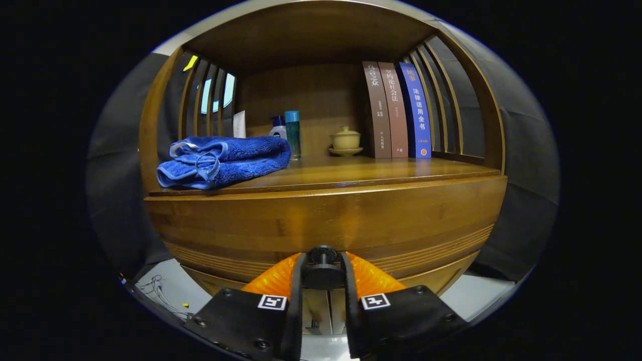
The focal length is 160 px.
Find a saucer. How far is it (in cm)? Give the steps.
Position in the image: (346, 152)
Opposite edges: (330, 152), (360, 151)
Size in pixels = sqrt((360 - 330)^2 + (152 - 151)^2) = 30 px
Actual size ≈ 7.3 cm
Distance from the camera = focal length * actual size / size in pixels = 160 * 7.3 / 30 = 38.9 cm
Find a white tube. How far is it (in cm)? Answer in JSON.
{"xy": [240, 124], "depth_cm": 36.8}
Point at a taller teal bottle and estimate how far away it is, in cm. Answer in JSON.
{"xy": [293, 134], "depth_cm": 38.4}
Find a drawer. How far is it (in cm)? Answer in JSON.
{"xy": [326, 220], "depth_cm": 12.4}
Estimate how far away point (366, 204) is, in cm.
12.1
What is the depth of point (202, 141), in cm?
21.9
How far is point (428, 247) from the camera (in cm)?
13.1
